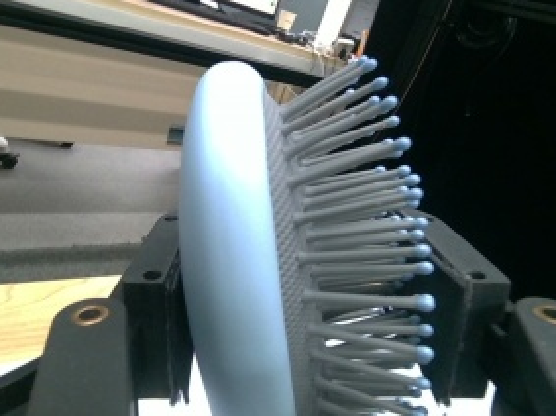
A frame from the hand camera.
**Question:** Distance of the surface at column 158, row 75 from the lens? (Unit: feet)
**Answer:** 4.1 feet.

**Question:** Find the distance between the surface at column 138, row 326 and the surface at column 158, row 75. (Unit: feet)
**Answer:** 4.2 feet.

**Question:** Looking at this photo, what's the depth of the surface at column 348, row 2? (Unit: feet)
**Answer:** 16.8 feet.

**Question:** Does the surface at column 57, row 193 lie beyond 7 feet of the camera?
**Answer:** Nope.

